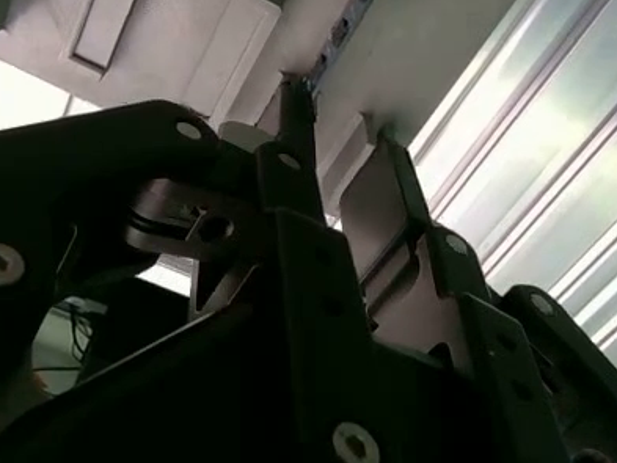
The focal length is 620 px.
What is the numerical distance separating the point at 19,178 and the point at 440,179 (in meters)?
0.211

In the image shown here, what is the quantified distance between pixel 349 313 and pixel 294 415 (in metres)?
0.022

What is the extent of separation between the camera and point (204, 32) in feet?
0.739

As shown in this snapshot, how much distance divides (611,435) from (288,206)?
6.5 centimetres

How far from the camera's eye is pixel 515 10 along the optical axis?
225 mm

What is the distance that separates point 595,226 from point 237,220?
0.225 metres

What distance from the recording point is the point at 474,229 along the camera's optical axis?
0.286 m

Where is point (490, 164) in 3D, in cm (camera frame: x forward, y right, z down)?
(26.5, 7.7, -2.9)

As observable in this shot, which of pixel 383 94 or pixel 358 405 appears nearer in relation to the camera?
pixel 358 405

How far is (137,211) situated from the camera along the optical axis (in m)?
0.104

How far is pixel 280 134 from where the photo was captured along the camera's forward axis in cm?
13.3

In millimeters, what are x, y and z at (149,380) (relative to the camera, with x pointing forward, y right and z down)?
(72, -18, 17)

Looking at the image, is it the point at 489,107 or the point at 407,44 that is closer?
the point at 407,44

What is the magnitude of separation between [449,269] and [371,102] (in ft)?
0.444

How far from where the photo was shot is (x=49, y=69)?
23.5 centimetres

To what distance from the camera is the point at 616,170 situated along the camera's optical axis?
10.47 inches

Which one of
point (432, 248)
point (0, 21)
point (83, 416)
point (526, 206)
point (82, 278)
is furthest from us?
point (526, 206)

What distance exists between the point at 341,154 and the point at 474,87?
2.32 inches

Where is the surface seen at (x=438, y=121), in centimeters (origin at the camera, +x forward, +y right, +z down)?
(25.4, 5.3, -4.5)

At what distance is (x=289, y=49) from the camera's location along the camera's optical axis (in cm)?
23.0

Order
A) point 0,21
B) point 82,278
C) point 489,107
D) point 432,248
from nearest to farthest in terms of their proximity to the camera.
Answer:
point 82,278, point 432,248, point 0,21, point 489,107

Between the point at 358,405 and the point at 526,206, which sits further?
the point at 526,206

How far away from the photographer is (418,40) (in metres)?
0.227
